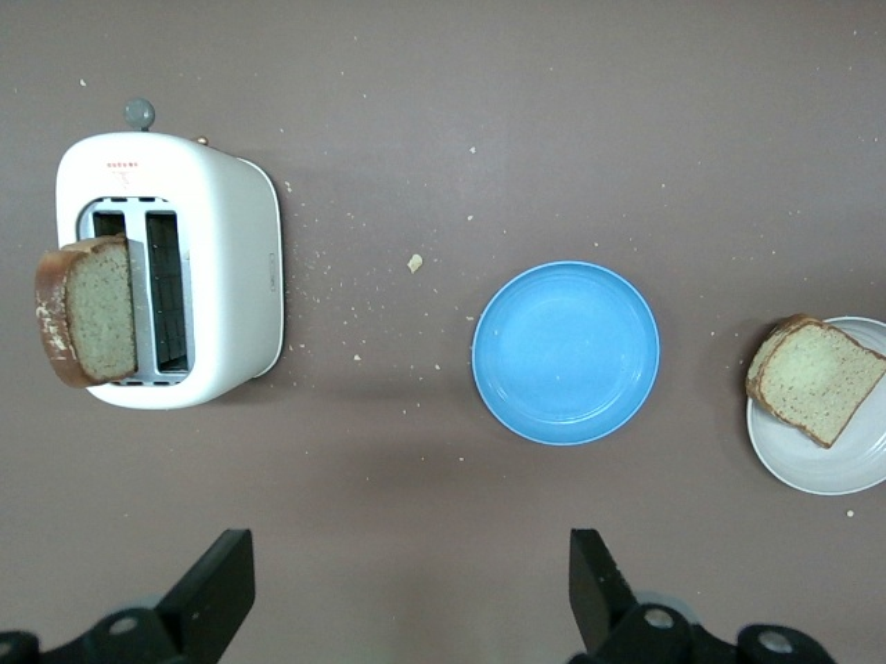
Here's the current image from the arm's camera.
(1) What's the actual width across the blue plate at (564, 353)? A rough figure will do.
Solution: 8 inches
(2) Can you measure the toaster at (195, 208) to the blue plate at (564, 353)? A rough figure will do.
Solution: 15 inches
(3) depth from camera for the toaster at (195, 208)
A rough figure will do.
Solution: 16 inches
